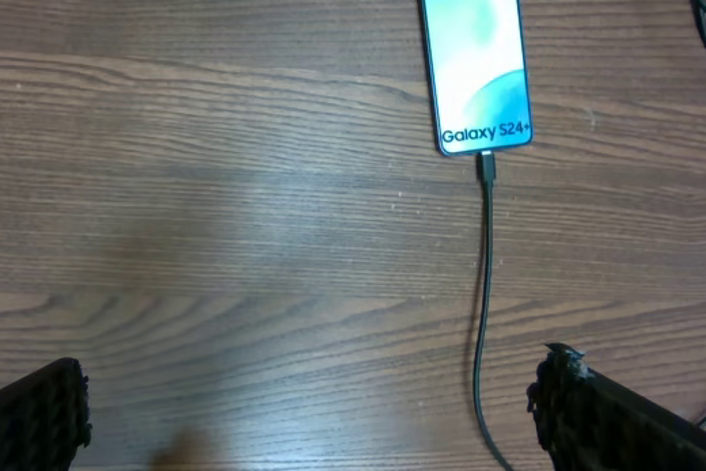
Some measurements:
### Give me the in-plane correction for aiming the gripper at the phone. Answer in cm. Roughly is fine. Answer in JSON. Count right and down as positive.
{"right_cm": 13, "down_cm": -6}

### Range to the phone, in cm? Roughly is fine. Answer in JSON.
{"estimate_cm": 32}

